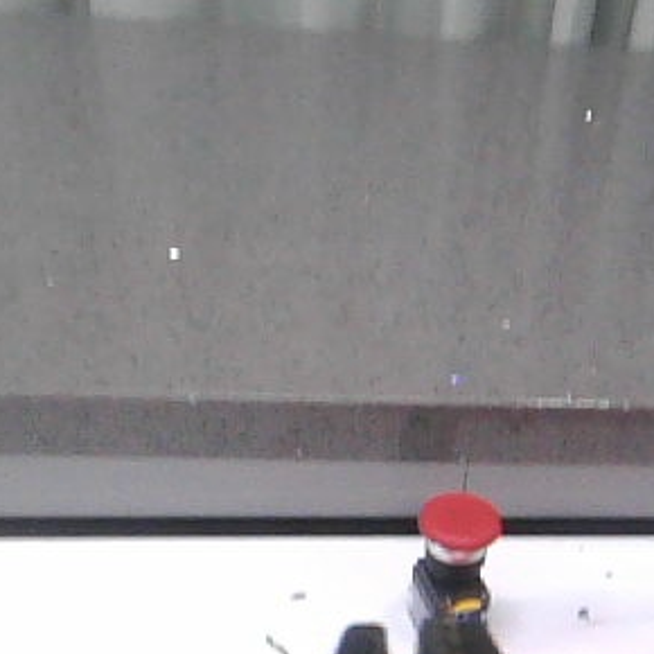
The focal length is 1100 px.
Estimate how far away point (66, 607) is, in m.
0.54
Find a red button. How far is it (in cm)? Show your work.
Location: (456, 519)
Edges: (420, 522), (499, 522)
Size in the image = 499 - 420 = 79 px
True size ≈ 3.6 cm
Depth = focal length · true size / size in the image = 1100 · 3.6 / 79 = 50.1 cm
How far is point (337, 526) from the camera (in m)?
0.61
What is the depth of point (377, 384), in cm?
55.2
